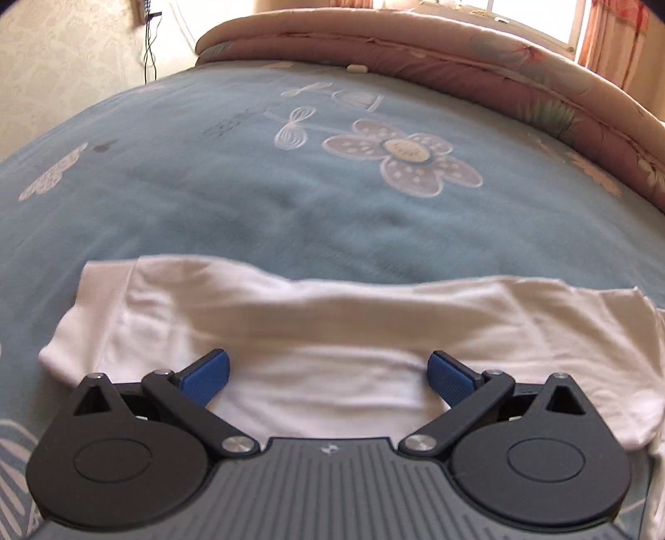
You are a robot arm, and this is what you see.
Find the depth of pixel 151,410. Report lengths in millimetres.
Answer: 81 millimetres.
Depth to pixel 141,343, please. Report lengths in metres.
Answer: 0.140 metres.
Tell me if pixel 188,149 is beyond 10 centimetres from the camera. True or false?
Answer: True.
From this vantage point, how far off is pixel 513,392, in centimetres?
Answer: 7.9 centimetres.
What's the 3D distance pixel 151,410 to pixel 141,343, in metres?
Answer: 0.073 metres.
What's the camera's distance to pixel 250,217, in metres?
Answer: 0.216 metres.
